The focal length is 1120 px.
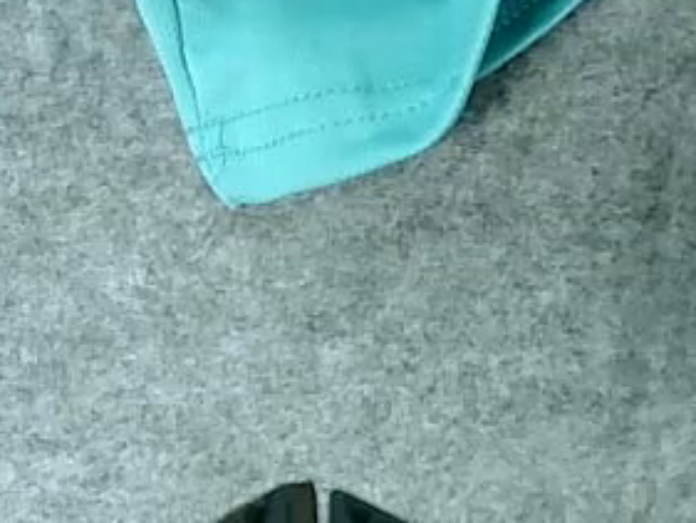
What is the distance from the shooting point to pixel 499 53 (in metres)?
0.215

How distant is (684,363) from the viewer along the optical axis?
21.1 centimetres

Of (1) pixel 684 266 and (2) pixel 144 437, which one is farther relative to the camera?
(2) pixel 144 437

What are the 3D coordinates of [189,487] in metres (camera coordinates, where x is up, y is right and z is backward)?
(-0.048, -0.034, -0.238)

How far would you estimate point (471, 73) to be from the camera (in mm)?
192

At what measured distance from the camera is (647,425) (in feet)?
0.695

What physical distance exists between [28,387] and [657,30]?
153mm

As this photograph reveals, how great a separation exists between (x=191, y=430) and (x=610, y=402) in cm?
8.8

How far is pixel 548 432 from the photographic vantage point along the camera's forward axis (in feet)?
0.712

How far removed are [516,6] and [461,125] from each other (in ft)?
0.084

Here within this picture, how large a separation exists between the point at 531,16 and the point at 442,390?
75mm

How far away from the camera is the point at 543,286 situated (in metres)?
0.219

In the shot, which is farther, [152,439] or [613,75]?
[152,439]

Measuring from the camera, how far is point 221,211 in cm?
23.9

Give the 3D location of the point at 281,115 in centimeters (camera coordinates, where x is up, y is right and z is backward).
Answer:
(2.8, -1.3, -21.8)

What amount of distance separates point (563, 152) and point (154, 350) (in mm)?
96

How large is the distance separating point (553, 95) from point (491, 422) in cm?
6.6

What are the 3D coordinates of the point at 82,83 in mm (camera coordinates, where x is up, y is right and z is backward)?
(39, -58, -249)

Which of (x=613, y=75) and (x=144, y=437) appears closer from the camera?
(x=613, y=75)

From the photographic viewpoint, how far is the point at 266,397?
0.234m

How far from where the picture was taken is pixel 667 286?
21.2 cm
